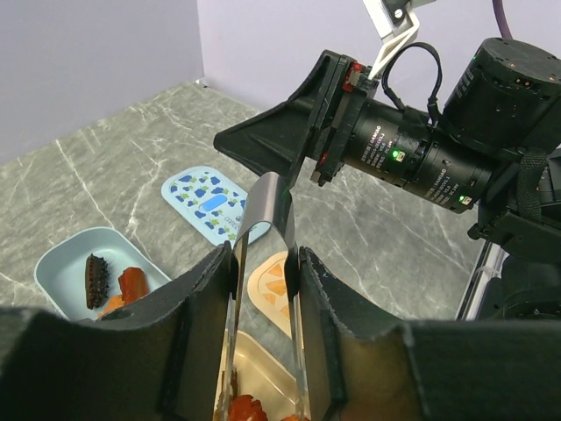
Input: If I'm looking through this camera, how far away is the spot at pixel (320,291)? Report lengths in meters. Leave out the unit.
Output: 0.094
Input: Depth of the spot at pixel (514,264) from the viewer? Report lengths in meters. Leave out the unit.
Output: 0.330
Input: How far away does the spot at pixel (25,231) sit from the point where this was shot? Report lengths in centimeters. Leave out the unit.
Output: 47.1
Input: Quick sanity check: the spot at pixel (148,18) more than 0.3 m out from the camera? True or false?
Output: true
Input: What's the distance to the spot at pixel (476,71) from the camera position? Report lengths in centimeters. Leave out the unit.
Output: 20.6
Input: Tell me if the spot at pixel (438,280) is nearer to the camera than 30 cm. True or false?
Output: false
